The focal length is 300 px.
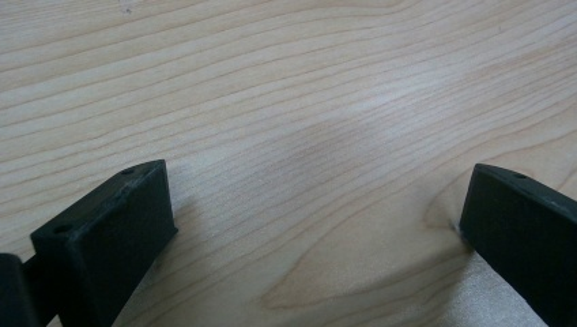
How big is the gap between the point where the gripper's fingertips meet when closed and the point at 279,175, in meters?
0.02

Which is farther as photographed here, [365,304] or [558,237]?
[365,304]

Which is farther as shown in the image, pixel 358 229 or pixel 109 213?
pixel 358 229

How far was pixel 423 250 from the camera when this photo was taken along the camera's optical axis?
0.308 feet

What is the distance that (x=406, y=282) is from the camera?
0.294ft

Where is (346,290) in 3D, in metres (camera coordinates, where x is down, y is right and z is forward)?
(0.038, 0.017, 0.089)

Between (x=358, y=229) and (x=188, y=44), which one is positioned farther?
(x=188, y=44)

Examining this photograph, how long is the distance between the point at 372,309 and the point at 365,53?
3.93 inches

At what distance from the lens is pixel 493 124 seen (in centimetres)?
11.3

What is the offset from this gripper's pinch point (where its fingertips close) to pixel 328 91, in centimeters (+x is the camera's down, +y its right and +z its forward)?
(-3.6, 0.7, 0.5)

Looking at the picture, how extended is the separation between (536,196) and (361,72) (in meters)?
0.08

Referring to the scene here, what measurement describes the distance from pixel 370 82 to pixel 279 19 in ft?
0.17

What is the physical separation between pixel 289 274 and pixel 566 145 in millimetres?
113

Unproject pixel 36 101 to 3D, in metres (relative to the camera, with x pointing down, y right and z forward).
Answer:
(-0.024, -0.099, 0.115)

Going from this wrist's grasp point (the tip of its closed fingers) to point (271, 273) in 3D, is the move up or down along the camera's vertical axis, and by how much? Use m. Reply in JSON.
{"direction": "down", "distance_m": 0.026}

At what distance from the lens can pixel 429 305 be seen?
87 mm

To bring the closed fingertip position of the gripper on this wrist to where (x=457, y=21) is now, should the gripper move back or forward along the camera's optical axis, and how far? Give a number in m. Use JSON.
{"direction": "forward", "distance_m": 0.023}

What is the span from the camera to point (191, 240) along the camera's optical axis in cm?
9.4

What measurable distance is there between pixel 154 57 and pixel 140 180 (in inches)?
3.01

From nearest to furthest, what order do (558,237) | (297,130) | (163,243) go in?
(558,237), (163,243), (297,130)

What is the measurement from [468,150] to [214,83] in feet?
0.33

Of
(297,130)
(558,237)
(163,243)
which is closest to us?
(558,237)

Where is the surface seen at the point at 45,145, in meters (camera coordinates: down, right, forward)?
(-0.007, -0.089, 0.108)

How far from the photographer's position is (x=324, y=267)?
91 mm

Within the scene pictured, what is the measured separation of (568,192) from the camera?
0.335 feet

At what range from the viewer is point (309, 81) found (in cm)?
12.1

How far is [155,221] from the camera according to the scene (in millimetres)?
76
